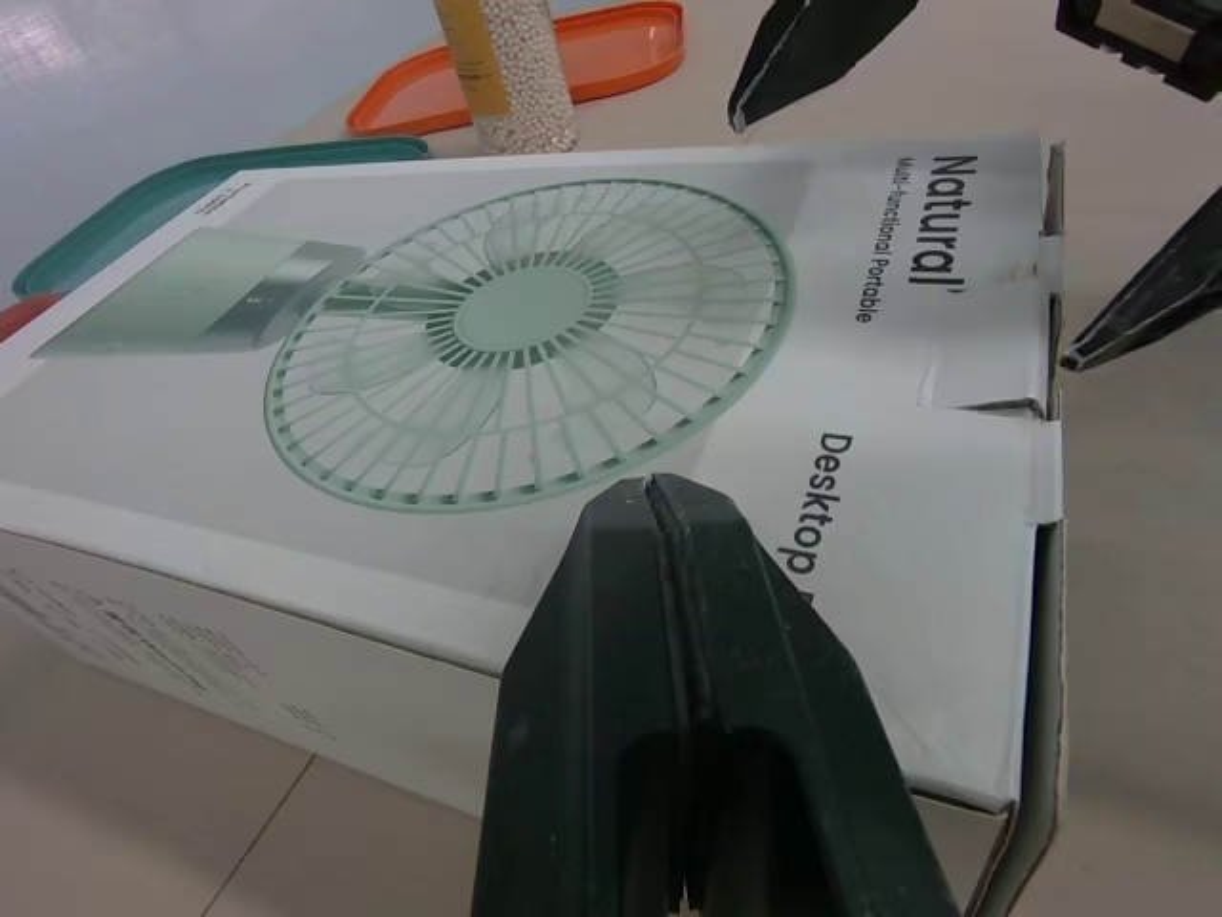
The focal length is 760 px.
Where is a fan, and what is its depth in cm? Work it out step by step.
Location: (531, 344)
Opposite edges: (267, 426), (785, 267)
Size in the image = √((785 − 267)² + (426 − 267)²) = 542 px
Actual size ≈ 10.7 cm
Depth = focal length × actual size ÷ size in the image = 760 × 10.7 ÷ 542 = 15.0 cm
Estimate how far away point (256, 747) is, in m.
0.199
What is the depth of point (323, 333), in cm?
16.8
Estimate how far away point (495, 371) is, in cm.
14.4
